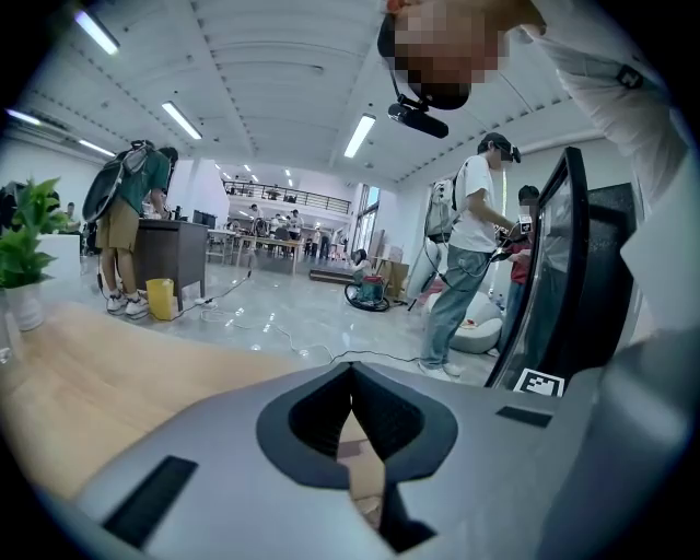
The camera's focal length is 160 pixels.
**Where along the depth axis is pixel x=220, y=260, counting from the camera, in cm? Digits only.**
332

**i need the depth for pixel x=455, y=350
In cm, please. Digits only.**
137

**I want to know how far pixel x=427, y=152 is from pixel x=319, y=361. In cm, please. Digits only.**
363

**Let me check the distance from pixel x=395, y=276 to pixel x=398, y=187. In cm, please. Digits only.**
252

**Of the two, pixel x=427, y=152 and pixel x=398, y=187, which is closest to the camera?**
pixel x=427, y=152

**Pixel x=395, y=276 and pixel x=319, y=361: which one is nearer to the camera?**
pixel x=319, y=361

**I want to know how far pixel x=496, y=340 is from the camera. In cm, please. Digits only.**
130

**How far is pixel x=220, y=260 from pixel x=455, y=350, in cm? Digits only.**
465

